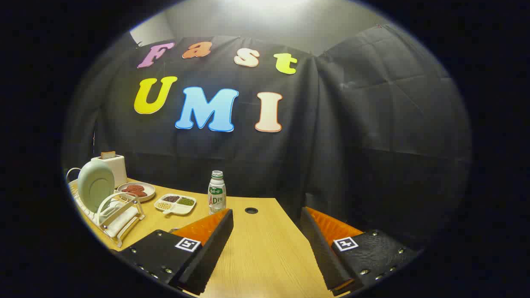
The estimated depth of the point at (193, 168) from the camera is 72.5 cm.
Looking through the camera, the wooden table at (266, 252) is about 24.6 cm away.
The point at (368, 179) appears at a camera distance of 47.1 cm.
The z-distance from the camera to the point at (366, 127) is 54.3 cm.
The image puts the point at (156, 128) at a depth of 65.7 cm.
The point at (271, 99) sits 88.6 cm from the camera.
